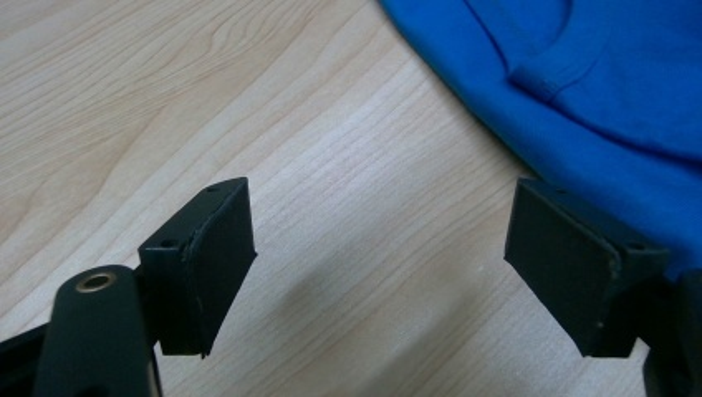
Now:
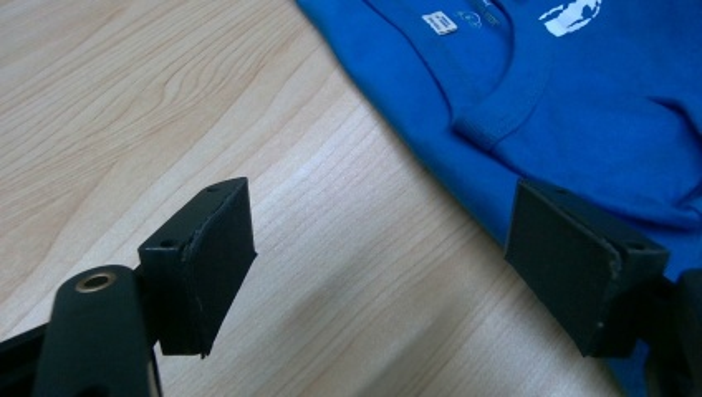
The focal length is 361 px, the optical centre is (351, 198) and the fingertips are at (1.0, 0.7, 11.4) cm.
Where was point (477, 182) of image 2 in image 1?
[536, 131]
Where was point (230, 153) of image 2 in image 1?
[279, 100]
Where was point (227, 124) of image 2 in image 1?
[276, 73]
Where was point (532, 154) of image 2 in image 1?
[595, 104]
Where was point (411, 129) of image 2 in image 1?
[465, 81]
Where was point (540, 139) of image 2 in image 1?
[602, 92]
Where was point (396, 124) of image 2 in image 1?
[449, 77]
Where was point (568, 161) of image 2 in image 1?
[633, 112]
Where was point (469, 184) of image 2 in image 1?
[527, 133]
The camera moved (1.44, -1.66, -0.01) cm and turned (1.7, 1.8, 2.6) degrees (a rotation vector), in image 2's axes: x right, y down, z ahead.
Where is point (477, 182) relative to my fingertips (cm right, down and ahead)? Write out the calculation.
Same point in image 1: (536, 131)
Lens distortion: small
Corrected for the turn = (536, 131) rotated by (-1.7, -1.8, -2.6) degrees = (518, 135)
Parallax in y = 135 - 182 = -47 px
Pixels from centre = 135 - 198 = -63 px
Depth = (focal length × move down - pixels from centre × move ahead) / parallax = (361 × (-1.66) - (-63) × (-0.01)) / (-47) = (-599.26 - 0.63) / (-47) = -599.89 / (-47) = 12.8 cm
Right of the camera = (x - centre x) × depth / focal length = (477 - 351) × 12.8 / 361 = 4.5 cm
Down from the camera = (y - centre y) × depth / focal length = (182 - 198) × 12.8 / 361 = -0.6 cm
From the fingertips = (right, down, depth) - fingertips = (4.5, -0.6, 12.8) - (1.0, 0.7, 11.4) = (3.5, -1.3, 1.4) cm
Would the fingertips close on that exact spot? no
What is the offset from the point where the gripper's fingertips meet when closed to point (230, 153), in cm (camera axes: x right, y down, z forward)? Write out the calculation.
Same point in image 1: (279, 100)
Lens distortion: small
Corrected for the turn = (279, 100) rotated by (-1.7, -1.8, -2.6) degrees = (264, 114)
Parallax in y = 114 - 153 = -39 px
Pixels from centre = 114 - 198 = -84 px
Depth = (focal length × move down - pixels from centre × move ahead) / parallax = (361 × (-1.66) - (-84) × (-0.01)) / (-39) = (-599.26 - 0.84) / (-39) = -600.1 / (-39) = 15.4 cm
Right of the camera = (x - centre x) × depth / focal length = (230 - 351) × 15.4 / 361 = -5.2 cm
Down from the camera = (y - centre y) × depth / focal length = (153 - 198) × 15.4 / 361 = -1.9 cm
From the fingertips = (right, down, depth) - fingertips = (-5.2, -1.9, 15.4) - (1.0, 0.7, 11.4) = (-6.2, -2.6, 4.0) cm
Would the fingertips close on that exact spot? no
